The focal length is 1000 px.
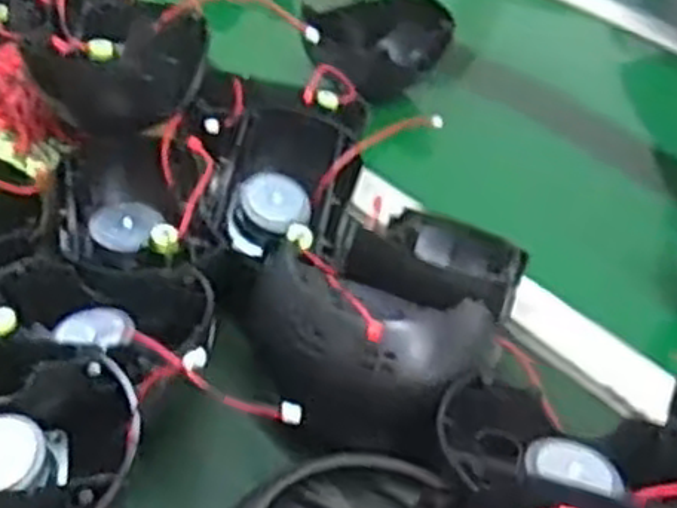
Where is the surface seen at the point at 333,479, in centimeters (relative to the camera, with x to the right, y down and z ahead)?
(-0.3, 9.1, 41.2)

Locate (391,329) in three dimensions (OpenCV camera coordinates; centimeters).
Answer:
(2.6, 3.8, 51.6)

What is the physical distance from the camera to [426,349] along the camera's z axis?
0.513 m

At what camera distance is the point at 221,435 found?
0.516 metres

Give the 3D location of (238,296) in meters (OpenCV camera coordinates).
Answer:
(-0.058, 0.024, 0.566)

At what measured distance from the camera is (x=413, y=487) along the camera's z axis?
0.418 meters

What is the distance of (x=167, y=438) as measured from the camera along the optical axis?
1.684ft

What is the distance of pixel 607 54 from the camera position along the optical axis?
1.234 metres

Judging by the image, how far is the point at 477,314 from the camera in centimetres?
51.4

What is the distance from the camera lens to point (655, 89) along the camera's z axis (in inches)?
40.68

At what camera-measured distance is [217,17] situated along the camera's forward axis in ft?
3.457

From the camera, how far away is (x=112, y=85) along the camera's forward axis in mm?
629
